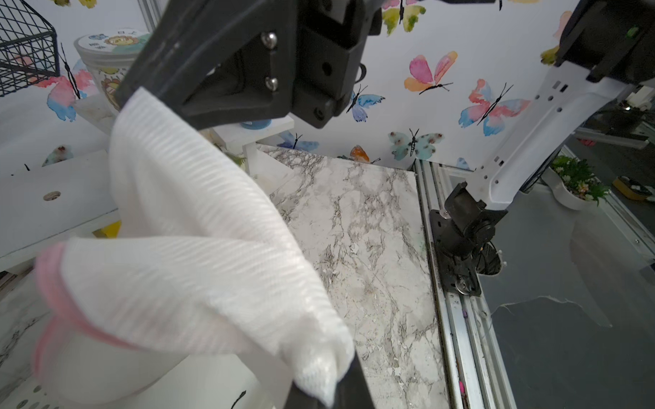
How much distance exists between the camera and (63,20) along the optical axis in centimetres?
43.2

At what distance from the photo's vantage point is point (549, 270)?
52.2cm

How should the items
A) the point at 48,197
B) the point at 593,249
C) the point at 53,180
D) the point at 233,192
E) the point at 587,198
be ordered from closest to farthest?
the point at 233,192 → the point at 48,197 → the point at 53,180 → the point at 593,249 → the point at 587,198

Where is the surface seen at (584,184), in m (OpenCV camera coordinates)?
(0.683, -0.050, 0.645)

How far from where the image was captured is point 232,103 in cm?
10.8

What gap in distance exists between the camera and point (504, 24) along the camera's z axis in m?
0.519

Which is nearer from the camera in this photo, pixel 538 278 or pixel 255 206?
pixel 255 206

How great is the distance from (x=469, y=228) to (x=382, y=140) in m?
0.385

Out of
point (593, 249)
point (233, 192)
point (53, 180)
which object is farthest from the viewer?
point (593, 249)

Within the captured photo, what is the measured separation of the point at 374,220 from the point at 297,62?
1.558ft

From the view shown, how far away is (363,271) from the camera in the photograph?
18.66 inches

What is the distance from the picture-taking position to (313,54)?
115 millimetres

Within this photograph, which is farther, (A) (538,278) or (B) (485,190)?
(A) (538,278)

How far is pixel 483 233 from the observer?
42.7 cm

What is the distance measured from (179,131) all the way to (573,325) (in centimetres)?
66.0

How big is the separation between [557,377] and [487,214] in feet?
0.851

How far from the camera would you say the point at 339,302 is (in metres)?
0.425

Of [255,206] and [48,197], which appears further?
[48,197]

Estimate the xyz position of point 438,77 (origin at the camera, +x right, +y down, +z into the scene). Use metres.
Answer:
(0.274, -0.294, 0.602)

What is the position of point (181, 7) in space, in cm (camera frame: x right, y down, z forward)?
(-5.0, -6.3, 8.3)

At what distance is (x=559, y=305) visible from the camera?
0.467m

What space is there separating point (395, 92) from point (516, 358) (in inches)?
22.88
